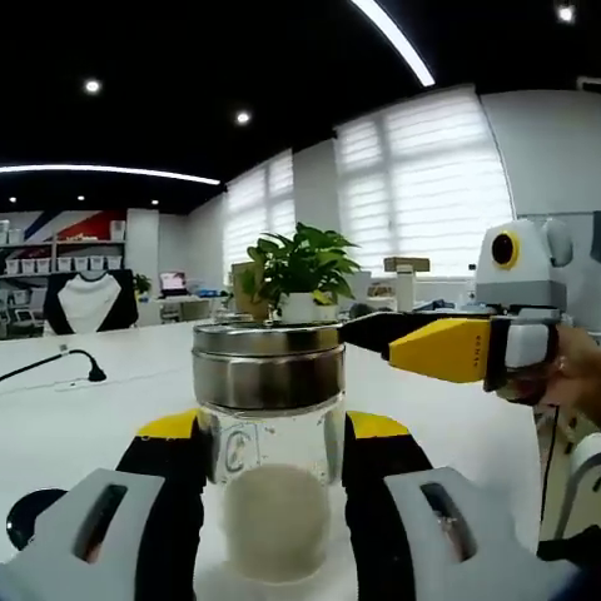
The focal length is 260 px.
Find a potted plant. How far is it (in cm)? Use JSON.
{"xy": [304, 268], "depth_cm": 83.5}
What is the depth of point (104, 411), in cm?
28.1
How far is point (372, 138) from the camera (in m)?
2.18
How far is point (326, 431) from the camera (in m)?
0.08
